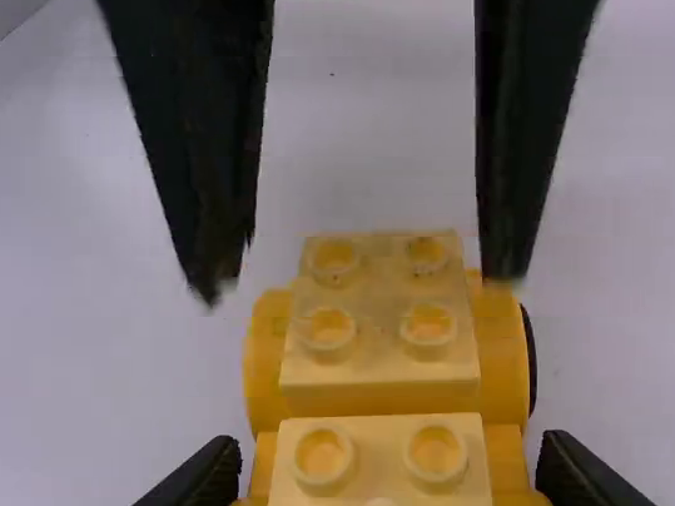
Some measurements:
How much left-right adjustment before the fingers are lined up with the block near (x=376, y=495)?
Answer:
0.003m to the left.
